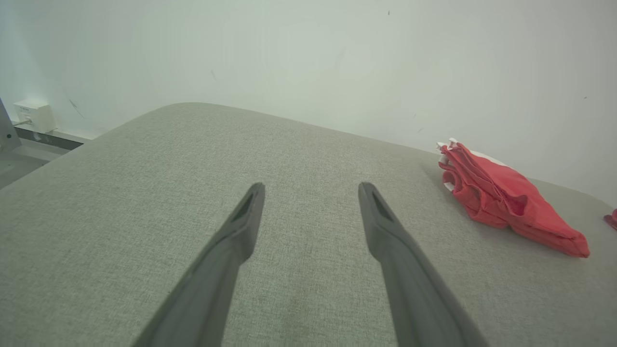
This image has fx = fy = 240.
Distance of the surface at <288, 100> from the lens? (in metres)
0.645

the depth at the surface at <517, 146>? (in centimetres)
64.8

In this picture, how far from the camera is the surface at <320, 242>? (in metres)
0.227

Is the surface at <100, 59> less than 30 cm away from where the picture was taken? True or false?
False

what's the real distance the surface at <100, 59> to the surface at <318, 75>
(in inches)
24.3

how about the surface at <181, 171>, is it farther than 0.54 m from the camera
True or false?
False

